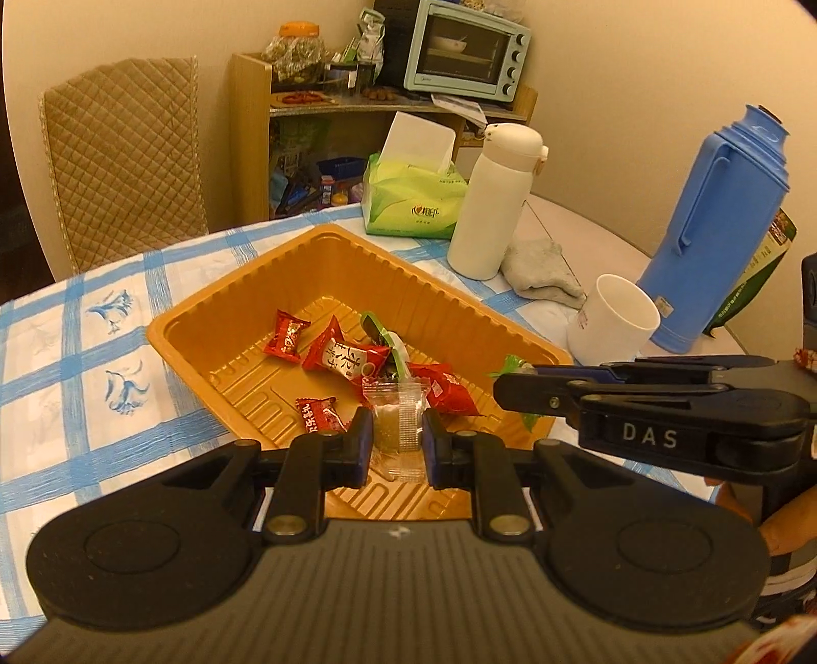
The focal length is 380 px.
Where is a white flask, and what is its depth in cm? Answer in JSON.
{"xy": [514, 153], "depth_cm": 35.3}
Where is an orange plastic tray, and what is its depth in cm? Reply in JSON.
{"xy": [211, 337], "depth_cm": 29.2}
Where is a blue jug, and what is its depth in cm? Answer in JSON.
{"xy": [688, 273], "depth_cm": 38.6}
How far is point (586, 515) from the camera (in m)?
0.06
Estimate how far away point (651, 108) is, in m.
0.78
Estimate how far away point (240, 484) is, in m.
0.08
